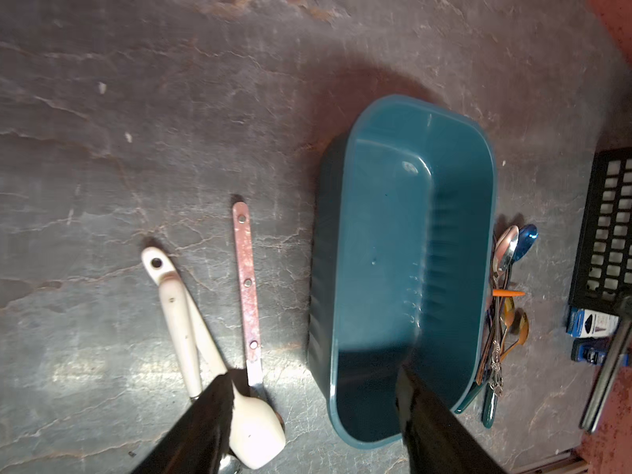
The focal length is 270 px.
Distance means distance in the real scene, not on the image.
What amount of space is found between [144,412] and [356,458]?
8.44 inches

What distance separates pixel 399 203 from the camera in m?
0.272

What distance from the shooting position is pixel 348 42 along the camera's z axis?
23.5 centimetres

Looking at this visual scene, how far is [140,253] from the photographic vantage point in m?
0.179

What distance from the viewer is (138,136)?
173mm

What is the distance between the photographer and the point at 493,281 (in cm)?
35.3

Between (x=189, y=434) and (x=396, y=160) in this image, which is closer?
(x=189, y=434)

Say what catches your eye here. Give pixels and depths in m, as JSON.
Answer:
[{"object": "pink-handled spoon", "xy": [245, 287], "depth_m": 0.202}, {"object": "white spoon", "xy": [257, 427], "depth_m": 0.199}]

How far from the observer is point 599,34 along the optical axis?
1.438ft

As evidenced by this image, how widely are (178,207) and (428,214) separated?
241 mm

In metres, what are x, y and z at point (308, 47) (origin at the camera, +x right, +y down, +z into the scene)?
(-0.006, -0.147, 0.219)

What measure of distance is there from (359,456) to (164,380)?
8.52 inches

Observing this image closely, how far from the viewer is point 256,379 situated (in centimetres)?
21.3

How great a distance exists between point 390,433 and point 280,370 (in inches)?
3.96

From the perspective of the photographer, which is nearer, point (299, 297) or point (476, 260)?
point (299, 297)

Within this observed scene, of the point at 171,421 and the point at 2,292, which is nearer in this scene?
the point at 2,292

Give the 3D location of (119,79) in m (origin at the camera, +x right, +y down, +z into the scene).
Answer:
(-0.123, -0.093, 0.167)

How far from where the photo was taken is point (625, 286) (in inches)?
16.56
